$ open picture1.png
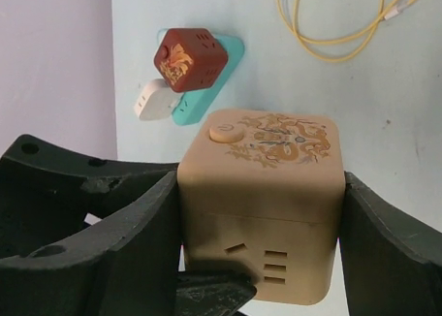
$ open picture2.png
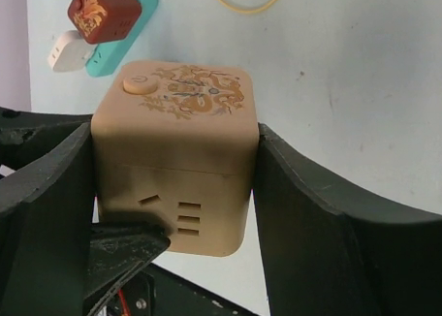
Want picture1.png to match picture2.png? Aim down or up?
down

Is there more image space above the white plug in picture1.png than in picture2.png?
yes

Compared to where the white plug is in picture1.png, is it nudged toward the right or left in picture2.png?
left

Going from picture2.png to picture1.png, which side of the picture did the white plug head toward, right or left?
right

